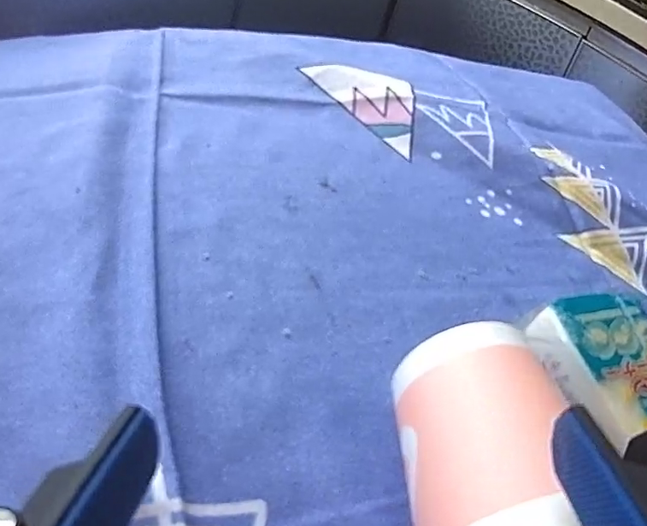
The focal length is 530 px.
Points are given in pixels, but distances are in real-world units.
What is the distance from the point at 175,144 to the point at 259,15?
23.53 inches

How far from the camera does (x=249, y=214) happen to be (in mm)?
251

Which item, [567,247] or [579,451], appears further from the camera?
[567,247]

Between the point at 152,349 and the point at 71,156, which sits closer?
the point at 152,349

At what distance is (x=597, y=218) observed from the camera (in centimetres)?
32.1

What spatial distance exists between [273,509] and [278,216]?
0.462 feet

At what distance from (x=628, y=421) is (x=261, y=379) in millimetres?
140

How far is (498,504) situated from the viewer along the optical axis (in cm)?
11.3

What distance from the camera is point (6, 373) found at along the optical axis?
0.159 meters

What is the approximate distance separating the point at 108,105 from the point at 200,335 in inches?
6.85

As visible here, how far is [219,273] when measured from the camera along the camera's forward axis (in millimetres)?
219

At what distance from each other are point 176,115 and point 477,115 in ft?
0.705

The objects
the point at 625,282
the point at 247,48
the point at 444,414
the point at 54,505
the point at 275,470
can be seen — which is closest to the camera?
the point at 54,505

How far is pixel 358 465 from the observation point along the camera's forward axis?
0.567 ft

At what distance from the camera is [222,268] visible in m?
0.221

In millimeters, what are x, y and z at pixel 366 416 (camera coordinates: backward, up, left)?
(-188, -56, -15)

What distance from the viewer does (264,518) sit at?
15.2 cm

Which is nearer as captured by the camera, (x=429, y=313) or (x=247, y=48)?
(x=429, y=313)

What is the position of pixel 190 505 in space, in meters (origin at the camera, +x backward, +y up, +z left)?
(-0.148, -0.075, 0.042)

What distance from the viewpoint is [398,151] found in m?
0.328

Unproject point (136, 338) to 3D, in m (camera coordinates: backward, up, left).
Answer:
(-0.184, -0.027, 0.069)

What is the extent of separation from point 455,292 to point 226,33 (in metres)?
0.288

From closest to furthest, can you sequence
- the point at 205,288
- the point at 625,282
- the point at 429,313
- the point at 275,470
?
the point at 275,470 < the point at 205,288 < the point at 429,313 < the point at 625,282
